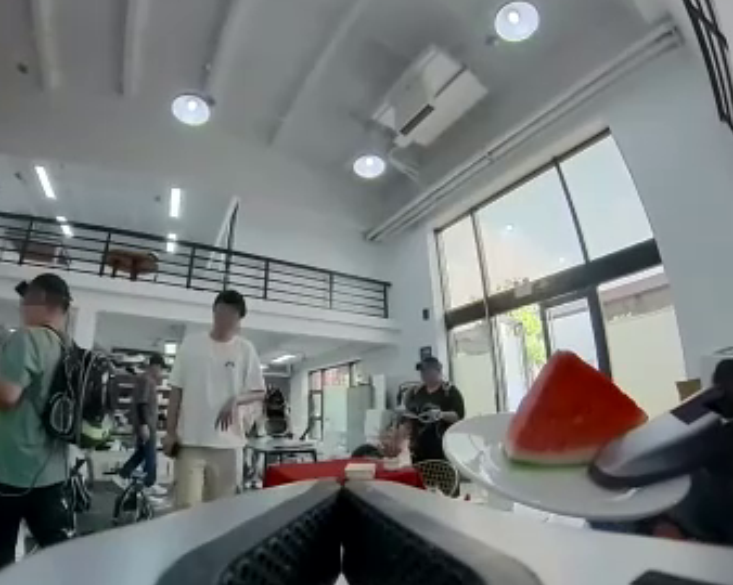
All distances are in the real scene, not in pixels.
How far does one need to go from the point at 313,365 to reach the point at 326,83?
238.39 inches

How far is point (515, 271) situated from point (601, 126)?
2.428 m

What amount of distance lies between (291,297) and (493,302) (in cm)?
340.9

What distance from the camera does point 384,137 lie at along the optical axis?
582.6cm

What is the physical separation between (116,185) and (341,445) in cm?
730.3

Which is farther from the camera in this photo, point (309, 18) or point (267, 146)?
point (267, 146)

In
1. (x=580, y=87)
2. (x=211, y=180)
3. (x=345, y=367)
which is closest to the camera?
(x=580, y=87)

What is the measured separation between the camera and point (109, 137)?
4700 mm

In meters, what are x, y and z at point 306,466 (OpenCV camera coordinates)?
(-0.368, 1.111, 1.889)

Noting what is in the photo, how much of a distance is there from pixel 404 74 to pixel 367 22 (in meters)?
0.926

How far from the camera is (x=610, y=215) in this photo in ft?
12.483

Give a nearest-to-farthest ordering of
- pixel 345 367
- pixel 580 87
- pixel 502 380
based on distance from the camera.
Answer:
pixel 580 87 < pixel 502 380 < pixel 345 367

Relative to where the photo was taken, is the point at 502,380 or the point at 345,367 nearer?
the point at 502,380

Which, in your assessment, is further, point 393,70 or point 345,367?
point 345,367

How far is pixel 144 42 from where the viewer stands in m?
3.880

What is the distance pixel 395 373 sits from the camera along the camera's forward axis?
6208 millimetres

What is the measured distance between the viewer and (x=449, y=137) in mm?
5549

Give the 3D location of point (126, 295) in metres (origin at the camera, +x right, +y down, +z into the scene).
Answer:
(-3.396, -0.002, 3.982)

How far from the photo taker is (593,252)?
3.926 m

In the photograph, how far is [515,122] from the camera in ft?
14.615

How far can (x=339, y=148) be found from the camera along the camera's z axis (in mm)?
6176

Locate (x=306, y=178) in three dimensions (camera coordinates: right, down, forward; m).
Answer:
(-1.205, -2.373, 6.565)

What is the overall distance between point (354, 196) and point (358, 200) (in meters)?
0.134
